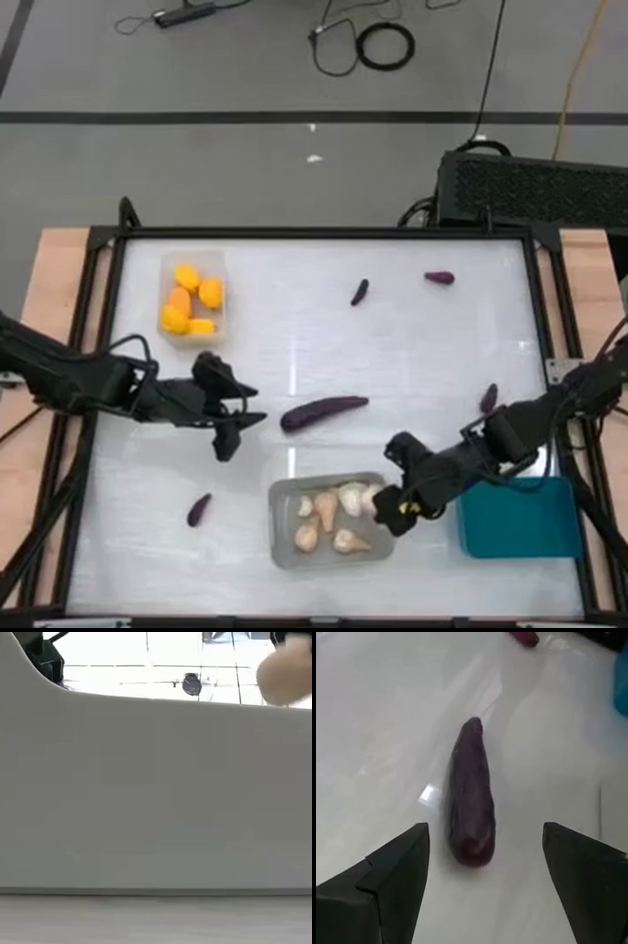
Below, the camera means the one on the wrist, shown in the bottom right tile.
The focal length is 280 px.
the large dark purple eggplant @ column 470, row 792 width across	3.2 centimeters
